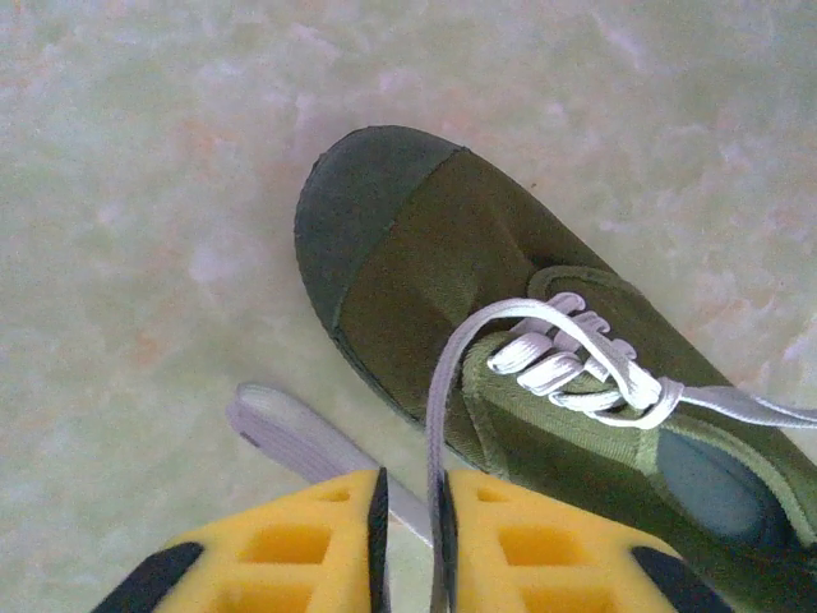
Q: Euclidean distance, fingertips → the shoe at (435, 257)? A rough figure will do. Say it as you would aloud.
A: Ten centimetres.
